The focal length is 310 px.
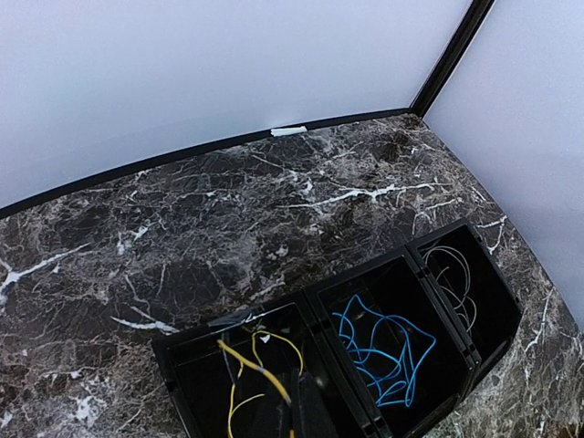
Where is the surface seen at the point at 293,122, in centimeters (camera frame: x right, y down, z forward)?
(1.5, -16.3, 50.7)

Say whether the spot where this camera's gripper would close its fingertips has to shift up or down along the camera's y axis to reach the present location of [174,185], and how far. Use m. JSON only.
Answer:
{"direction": "up", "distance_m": 0.096}

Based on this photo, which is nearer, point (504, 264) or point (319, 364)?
point (319, 364)

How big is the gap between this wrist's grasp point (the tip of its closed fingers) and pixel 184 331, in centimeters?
13.2

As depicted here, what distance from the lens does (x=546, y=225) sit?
49.2 centimetres

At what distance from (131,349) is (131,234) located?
0.125 metres

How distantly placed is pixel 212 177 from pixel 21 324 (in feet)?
0.927

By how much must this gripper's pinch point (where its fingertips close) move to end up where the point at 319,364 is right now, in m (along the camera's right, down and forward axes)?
(0.025, 0.056, 0.129)

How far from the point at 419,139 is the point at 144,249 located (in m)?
0.520

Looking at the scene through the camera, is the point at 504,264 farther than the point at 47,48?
Yes

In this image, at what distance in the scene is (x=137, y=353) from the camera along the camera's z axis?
24.8 centimetres

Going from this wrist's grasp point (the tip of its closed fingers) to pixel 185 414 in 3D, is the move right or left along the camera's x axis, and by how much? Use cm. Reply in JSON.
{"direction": "left", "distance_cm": 6.6}

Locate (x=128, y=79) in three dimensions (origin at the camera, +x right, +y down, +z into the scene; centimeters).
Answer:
(-17.1, -15.4, 29.1)

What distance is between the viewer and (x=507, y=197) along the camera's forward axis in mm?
559

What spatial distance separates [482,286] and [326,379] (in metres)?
0.240

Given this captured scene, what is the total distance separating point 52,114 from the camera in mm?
263

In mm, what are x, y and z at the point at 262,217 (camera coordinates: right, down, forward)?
(-26, -3, 368)

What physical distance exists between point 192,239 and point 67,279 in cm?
14.5

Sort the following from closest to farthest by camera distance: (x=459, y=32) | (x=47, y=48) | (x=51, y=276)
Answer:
1. (x=47, y=48)
2. (x=51, y=276)
3. (x=459, y=32)

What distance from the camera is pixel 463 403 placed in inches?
11.20

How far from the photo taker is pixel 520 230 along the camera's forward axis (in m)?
0.547

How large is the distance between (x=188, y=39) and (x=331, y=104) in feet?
0.969

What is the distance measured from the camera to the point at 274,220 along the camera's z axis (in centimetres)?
36.9

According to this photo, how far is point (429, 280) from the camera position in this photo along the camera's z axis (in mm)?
273

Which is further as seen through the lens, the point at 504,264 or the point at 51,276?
the point at 504,264

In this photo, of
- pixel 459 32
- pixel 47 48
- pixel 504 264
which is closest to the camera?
pixel 47 48

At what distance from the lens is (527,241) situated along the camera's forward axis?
53.6cm
